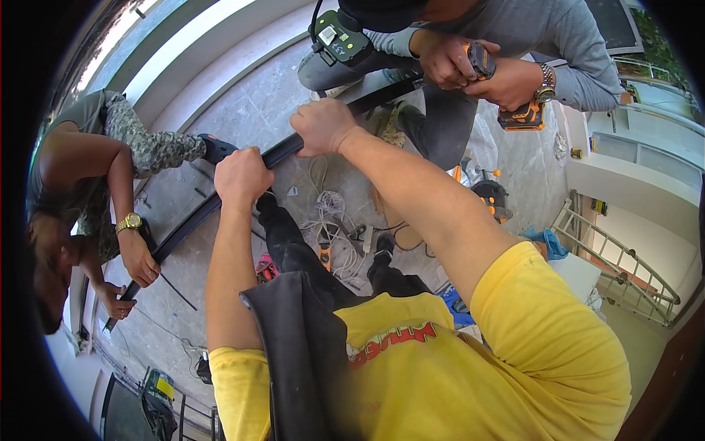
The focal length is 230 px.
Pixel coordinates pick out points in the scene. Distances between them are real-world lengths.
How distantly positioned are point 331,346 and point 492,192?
0.940m

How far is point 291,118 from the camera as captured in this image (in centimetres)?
34.3

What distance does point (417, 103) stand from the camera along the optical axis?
3.308 ft

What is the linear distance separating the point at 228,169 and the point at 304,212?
737mm

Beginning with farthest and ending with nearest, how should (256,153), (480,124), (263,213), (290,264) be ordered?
(480,124) → (263,213) → (290,264) → (256,153)

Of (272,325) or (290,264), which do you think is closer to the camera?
(272,325)

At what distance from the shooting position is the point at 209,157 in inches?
28.44

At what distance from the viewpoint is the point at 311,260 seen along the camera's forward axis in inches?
26.36

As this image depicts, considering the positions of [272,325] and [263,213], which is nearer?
[272,325]

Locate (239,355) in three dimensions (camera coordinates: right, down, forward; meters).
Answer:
(-0.150, 0.149, 0.192)

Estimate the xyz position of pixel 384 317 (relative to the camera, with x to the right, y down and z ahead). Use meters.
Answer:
(0.028, 0.204, 0.465)

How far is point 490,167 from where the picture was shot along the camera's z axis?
131.1 centimetres

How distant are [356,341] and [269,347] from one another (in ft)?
0.665

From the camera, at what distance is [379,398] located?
174 mm

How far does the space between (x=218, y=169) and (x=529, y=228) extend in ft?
7.220

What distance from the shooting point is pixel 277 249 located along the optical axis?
0.710 metres

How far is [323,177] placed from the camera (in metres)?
1.009

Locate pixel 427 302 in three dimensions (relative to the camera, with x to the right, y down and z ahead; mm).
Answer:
(144, 206, 555)

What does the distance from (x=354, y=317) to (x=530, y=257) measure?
0.379 metres

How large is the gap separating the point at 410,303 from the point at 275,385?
43.8 cm

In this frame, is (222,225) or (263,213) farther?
(263,213)

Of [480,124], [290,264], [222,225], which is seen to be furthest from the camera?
[480,124]

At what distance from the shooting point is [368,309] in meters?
0.492
